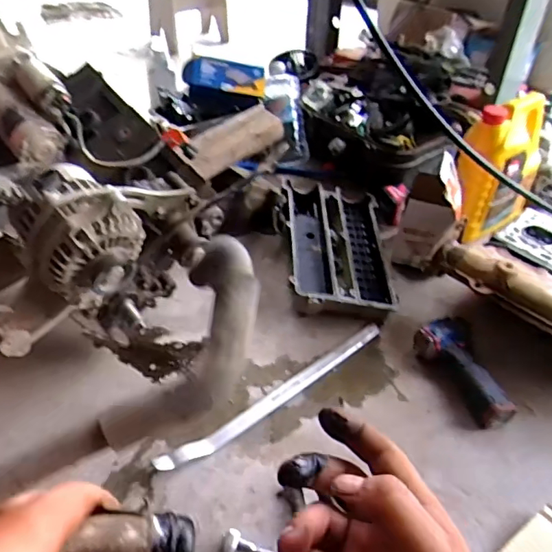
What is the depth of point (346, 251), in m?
1.058
